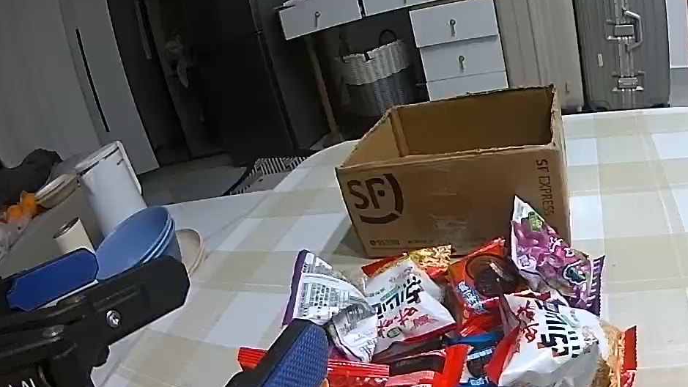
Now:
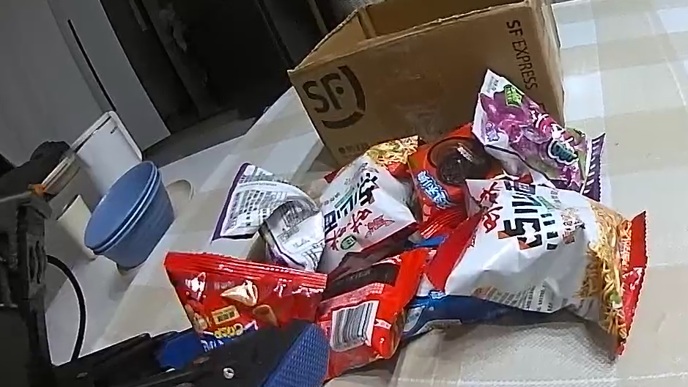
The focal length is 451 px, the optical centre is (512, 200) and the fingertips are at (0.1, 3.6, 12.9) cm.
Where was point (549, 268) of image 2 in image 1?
[569, 370]
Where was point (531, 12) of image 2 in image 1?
[557, 154]
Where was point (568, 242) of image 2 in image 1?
[586, 352]
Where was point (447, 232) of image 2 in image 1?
[482, 334]
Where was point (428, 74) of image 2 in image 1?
[463, 192]
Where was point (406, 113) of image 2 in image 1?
[437, 221]
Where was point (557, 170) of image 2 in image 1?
[568, 288]
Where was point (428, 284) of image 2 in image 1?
[468, 373]
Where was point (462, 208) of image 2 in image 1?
[495, 315]
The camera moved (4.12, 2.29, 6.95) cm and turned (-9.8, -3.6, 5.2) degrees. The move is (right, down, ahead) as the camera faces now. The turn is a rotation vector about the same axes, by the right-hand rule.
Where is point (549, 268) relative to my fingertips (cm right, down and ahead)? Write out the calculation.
In image 1: (569, 370)
Lens distortion: too large to triangulate
Depth ≈ 19.4 cm
Right of the camera = (x - centre x) · depth / focal length = (549 - 512) · 19.4 / 451 = 1.6 cm
Down from the camera = (y - centre y) · depth / focal length = (268 - 200) · 19.4 / 451 = 2.9 cm
From the fingertips = (right, down, depth) - fingertips = (1.6, 2.9, 19.4) - (0.1, 3.6, 12.9) = (1.5, -0.7, 6.5) cm
Between the fingers? no
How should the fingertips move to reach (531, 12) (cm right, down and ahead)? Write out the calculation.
In image 1: (557, 154)
Lens distortion: too large to triangulate
Depth ≈ 28.7 cm
Right of the camera ≈ 1.3 cm
Down from the camera ≈ -12.7 cm
From the fingertips = (right, down, depth) - fingertips = (1.3, -12.7, 28.7) - (0.1, 3.6, 12.9) = (1.2, -16.3, 15.8) cm
Between the fingers? no
